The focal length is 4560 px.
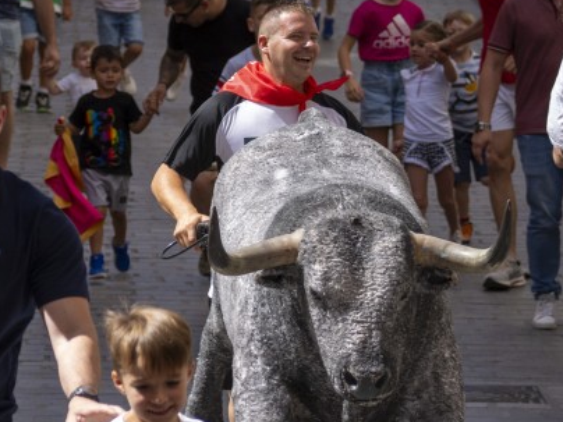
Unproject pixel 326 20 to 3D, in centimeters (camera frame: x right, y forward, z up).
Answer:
(42, 4252, 178)

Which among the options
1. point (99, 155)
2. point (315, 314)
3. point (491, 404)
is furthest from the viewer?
point (99, 155)

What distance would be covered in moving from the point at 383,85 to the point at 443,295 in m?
12.8

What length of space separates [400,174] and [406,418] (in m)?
1.39

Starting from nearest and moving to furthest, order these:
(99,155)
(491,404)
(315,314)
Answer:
(315,314)
(491,404)
(99,155)

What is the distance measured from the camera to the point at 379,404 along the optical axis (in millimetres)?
15814

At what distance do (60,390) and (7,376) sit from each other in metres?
12.0

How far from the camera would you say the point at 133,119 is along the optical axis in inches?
1128

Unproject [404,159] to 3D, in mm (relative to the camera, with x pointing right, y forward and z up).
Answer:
(786, 29089, 329)

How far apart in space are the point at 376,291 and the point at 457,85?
14.7 metres

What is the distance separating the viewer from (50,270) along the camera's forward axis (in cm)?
1219

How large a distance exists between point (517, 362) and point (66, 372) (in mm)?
14095

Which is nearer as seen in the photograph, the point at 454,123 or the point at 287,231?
the point at 287,231

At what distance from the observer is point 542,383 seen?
24770mm

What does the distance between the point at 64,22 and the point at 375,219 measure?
29372 mm

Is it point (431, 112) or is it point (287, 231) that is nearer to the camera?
point (287, 231)

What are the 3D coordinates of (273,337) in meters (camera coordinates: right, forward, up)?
(-0.03, 16.01, -0.45)

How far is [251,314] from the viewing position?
635 inches

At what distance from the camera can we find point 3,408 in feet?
40.1

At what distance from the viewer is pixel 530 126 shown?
2662 centimetres

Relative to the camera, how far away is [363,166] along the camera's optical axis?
1694 cm

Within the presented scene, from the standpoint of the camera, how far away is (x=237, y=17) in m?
28.3

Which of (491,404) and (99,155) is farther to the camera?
(99,155)
